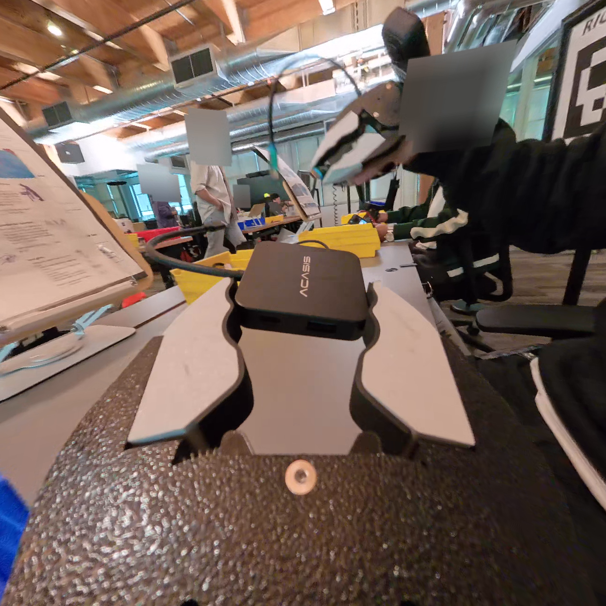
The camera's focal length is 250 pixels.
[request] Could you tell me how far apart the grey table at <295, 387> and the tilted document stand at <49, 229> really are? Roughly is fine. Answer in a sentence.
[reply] I get 484 millimeters.
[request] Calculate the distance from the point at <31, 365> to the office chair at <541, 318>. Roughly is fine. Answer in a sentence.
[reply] It comes to 873 millimeters.
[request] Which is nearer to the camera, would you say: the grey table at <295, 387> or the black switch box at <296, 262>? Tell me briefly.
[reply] The black switch box.
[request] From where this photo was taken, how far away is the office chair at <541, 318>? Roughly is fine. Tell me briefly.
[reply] Roughly 439 millimeters from the viewpoint.
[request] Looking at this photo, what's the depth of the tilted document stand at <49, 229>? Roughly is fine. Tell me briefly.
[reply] Around 423 millimeters.
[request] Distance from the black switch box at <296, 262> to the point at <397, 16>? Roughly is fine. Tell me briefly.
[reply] Just about 308 millimeters.
